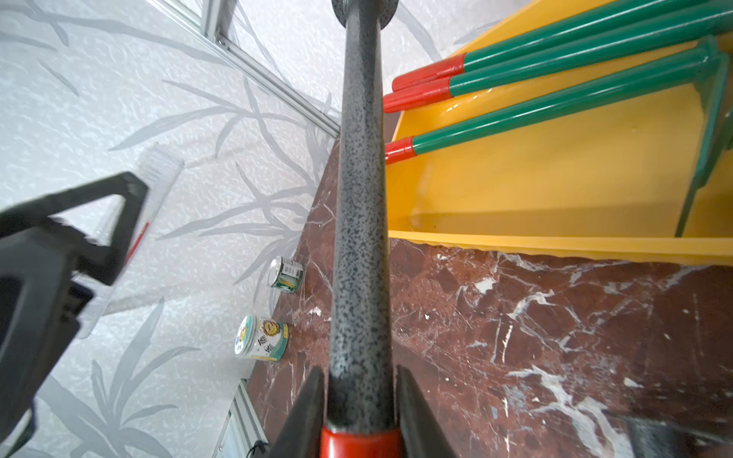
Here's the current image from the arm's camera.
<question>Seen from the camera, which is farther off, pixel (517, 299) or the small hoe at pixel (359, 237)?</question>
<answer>pixel (517, 299)</answer>
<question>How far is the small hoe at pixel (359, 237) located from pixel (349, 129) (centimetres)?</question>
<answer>approximately 5.3 cm</answer>
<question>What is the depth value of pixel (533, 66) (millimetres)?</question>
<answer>approximately 258 mm</answer>
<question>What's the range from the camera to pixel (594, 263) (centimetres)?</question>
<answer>approximately 21.0 cm</answer>
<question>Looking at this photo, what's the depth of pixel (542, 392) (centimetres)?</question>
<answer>approximately 20.6 cm</answer>
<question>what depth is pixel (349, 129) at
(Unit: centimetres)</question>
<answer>approximately 12.2 cm</answer>
